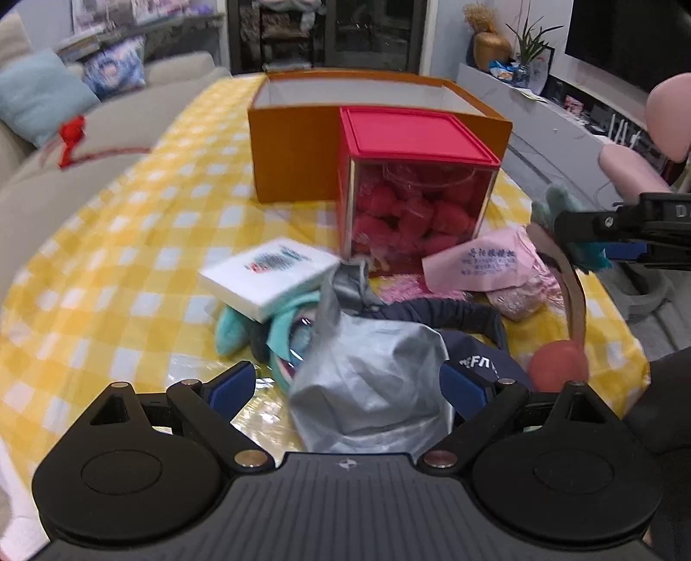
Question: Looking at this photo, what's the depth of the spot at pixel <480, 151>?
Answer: ~0.219 meters

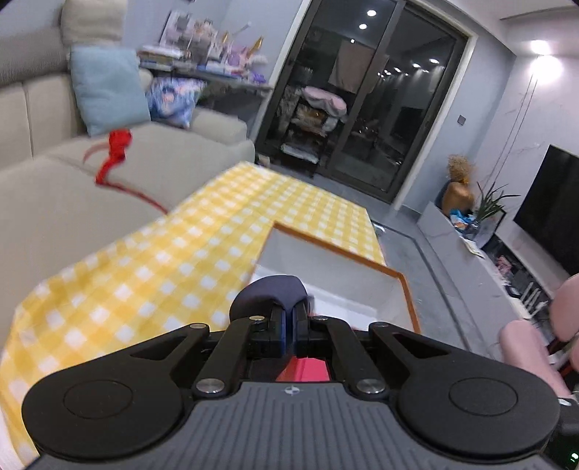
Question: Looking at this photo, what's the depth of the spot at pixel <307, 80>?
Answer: ~2.390 meters

